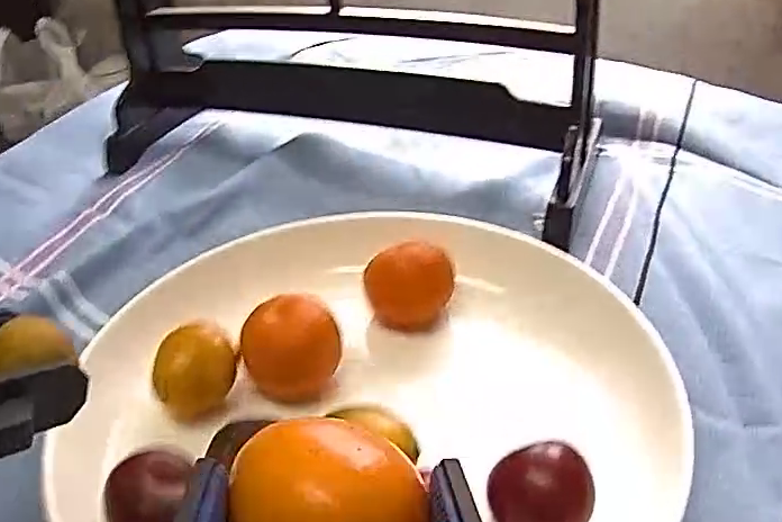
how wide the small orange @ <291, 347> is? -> about 1.7 inches
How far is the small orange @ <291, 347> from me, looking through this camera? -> about 11.2 inches
